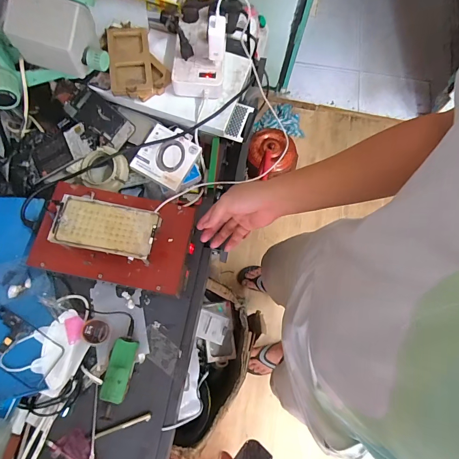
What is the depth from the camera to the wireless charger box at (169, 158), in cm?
64.1
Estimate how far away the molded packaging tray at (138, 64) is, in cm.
66.0
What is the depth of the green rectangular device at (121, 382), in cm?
54.8
